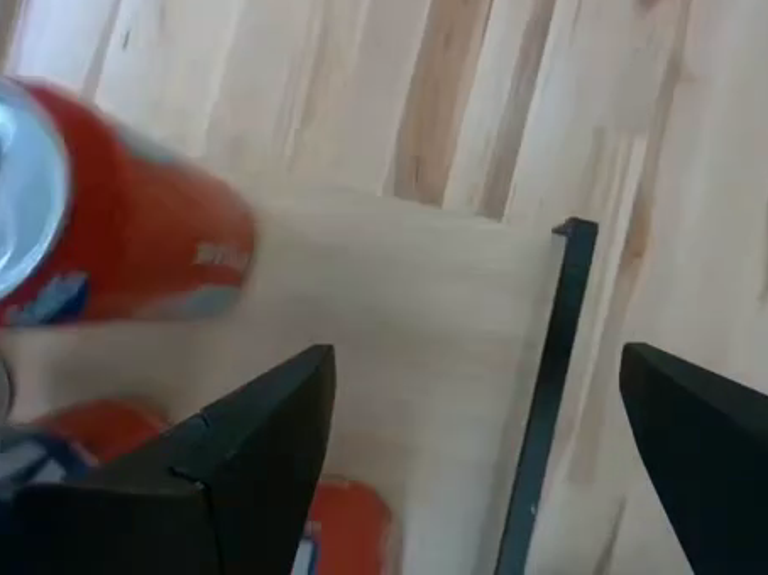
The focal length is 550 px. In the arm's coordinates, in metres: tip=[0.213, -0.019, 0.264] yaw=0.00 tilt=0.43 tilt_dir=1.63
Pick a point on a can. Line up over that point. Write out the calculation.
Can: at (63, 227)
Where the gripper would land: (465, 344)
Gap right in the picture ≈ -0.094 m
Gap up in the picture ≈ 0.031 m
Picture right, in the arm's axes = (cos(yaw), sin(yaw)) = (cos(0.00), sin(0.00)) = (1.000, 0.000)
Picture up, in the arm's axes = (-sin(yaw), cos(yaw)) = (0.000, 1.000)
Move = gap right * picture right + gap up * picture up = -0.094 * (1.000, 0.000) + 0.031 * (0.000, 1.000) = (-0.094, 0.031) m
Target = tip + move = (0.213, -0.019) + (-0.094, 0.031) = (0.119, 0.012) m
Length of the move = sqrt((-0.094)^2 + 0.031^2) = 0.099 m
Lined up already (within 0.02 m)? 0.099 >= 0.02, so no
